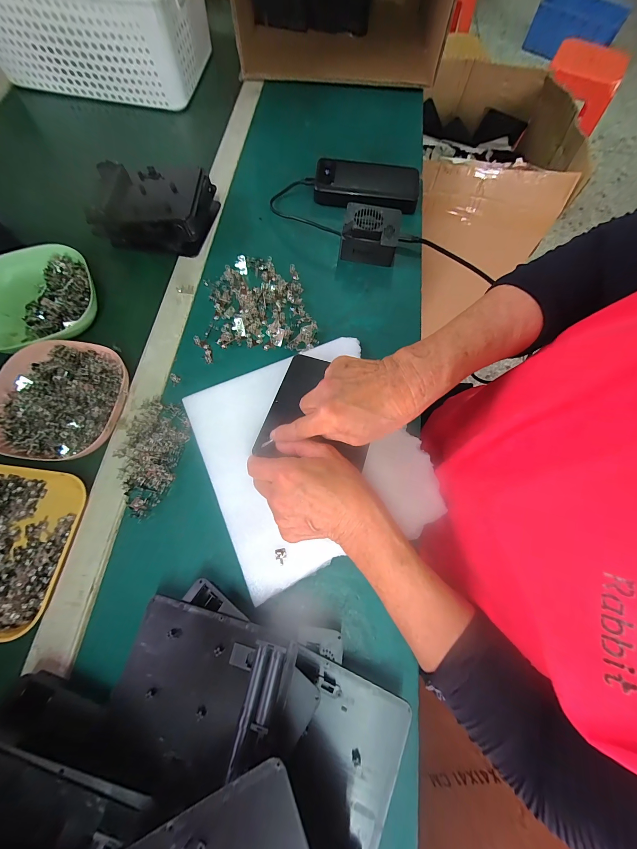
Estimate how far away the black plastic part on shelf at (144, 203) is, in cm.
41.3
